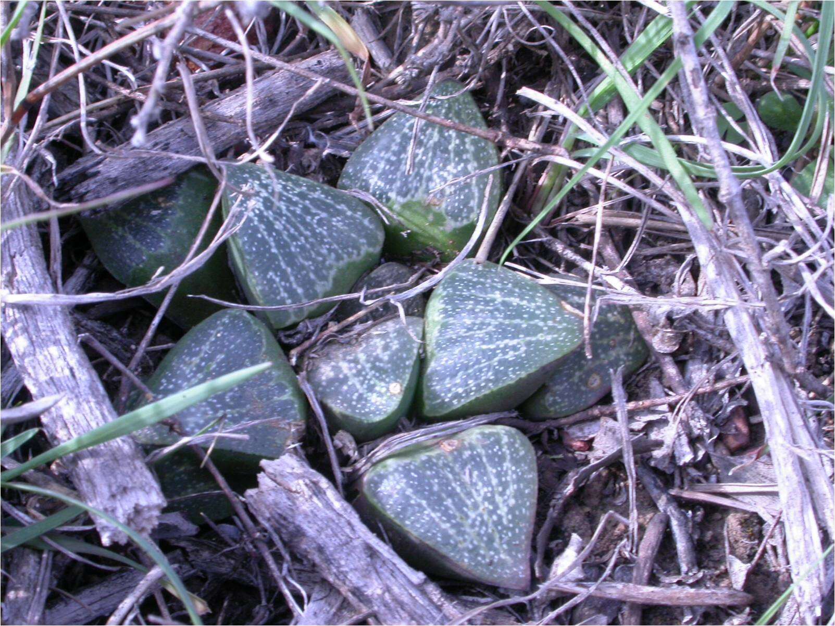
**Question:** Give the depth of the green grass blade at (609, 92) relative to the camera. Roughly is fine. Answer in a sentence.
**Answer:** I'd say 143 mm.

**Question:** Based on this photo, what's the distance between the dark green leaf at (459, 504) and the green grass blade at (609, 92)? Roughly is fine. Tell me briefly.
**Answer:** Straight line: 55 mm.

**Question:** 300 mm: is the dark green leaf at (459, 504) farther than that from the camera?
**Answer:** no

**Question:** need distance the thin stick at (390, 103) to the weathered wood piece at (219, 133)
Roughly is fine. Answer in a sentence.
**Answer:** They're about 24 mm apart.

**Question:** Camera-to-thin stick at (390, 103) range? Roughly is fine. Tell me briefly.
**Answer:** 144 mm, roughly.

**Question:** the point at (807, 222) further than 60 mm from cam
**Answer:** yes

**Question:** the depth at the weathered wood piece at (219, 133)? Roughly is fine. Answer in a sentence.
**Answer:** I'd estimate 150 mm.

